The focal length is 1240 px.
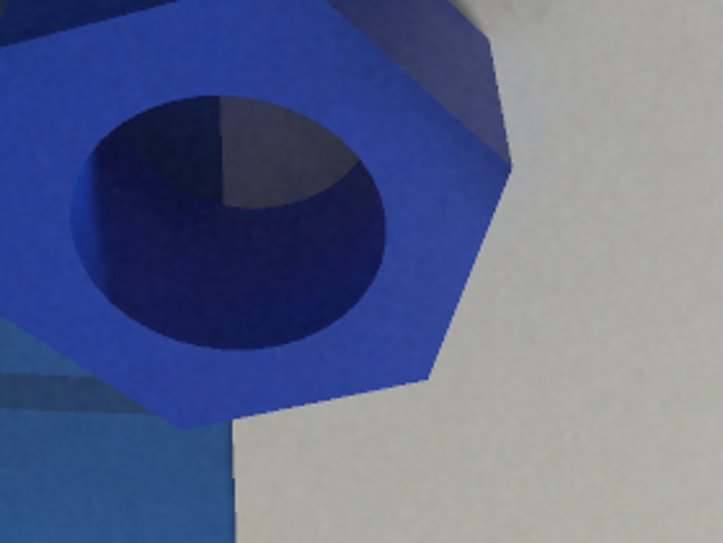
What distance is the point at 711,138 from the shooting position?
0.374 ft

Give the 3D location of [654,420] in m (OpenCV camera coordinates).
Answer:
(0.033, 0.016, 0.137)

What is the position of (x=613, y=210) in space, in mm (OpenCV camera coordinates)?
(24, -6, 119)

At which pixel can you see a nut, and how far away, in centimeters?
(184, 259), 11.0 centimeters

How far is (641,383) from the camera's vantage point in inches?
5.25

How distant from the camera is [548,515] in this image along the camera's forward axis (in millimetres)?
147

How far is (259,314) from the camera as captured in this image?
0.348 ft

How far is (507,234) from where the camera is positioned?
121 millimetres

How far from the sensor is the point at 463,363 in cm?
13.1

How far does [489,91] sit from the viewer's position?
0.098m

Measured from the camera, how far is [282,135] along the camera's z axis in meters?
0.114
